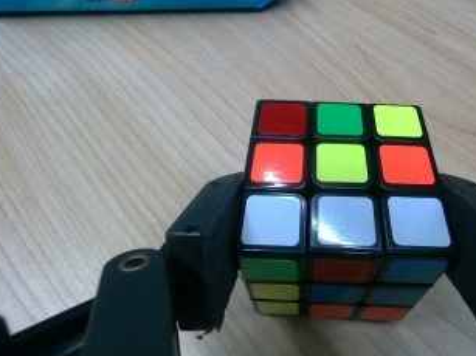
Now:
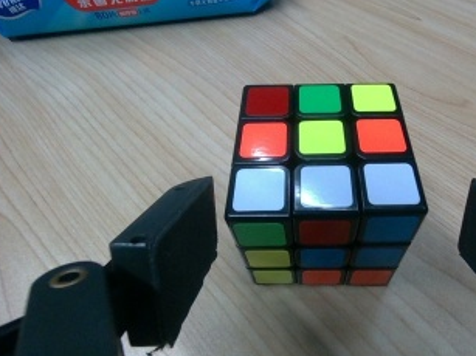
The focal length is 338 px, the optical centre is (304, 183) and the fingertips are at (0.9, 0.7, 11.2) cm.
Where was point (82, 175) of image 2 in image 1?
[62, 184]
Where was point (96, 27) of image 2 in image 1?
[86, 9]
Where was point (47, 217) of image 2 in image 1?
[18, 231]
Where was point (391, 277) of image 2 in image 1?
[405, 315]
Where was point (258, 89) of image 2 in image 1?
[272, 104]
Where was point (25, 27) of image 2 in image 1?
[5, 2]
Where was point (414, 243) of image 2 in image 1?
[436, 285]
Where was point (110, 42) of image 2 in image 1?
[101, 29]
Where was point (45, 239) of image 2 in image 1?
[14, 257]
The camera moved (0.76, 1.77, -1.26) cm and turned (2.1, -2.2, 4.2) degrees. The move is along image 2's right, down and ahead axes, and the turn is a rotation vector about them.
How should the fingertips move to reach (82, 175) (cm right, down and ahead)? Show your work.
In image 1: (62, 184)
Lens distortion: small
Without the rotation = (62, 184) rotated by (-2.1, 2.2, -4.2) degrees = (82, 213)
Shift in y = 213 - 175 = 38 px
Pixels from centre = 213 - 183 = 30 px
Depth = (focal length * move down - pixels from centre * move ahead) / shift = (338 * 1.77 - 30 * (-1.26)) / 38 = (598.26 - (-37.8)) / 38 = 636.06 / 38 = 16.7 cm
Right of the camera = (x - centre x) * depth / focal length = (82 - 304) * 16.7 / 338 = -11.0 cm
Down from the camera = (y - centre y) * depth / focal length = (175 - 183) * 16.7 / 338 = -0.4 cm
Offset = (right, down, depth) - fingertips = (-11.0, -0.4, 16.7) - (0.9, 0.7, 11.2) = (-11.9, -1.1, 5.5) cm
If I closed now, would that point be between the fingertips? no
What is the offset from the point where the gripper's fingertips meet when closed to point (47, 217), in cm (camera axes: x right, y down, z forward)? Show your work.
In image 1: (18, 231)
Lens distortion: small
Without the rotation = (18, 231) rotated by (-2.1, 2.2, -4.2) degrees = (42, 262)
Shift in y = 262 - 217 = 45 px
Pixels from centre = 262 - 183 = 79 px
Depth = (focal length * move down - pixels from centre * move ahead) / shift = (338 * 1.77 - 79 * (-1.26)) / 45 = (598.26 - (-99.54)) / 45 = 697.8 / 45 = 15.5 cm
Right of the camera = (x - centre x) * depth / focal length = (47 - 304) * 15.5 / 338 = -11.8 cm
Down from the camera = (y - centre y) * depth / focal length = (217 - 183) * 15.5 / 338 = 1.6 cm
Offset = (right, down, depth) - fingertips = (-11.8, 1.6, 15.5) - (0.9, 0.7, 11.2) = (-12.7, 0.9, 4.3) cm
If I closed now, would that point be between the fingertips? no
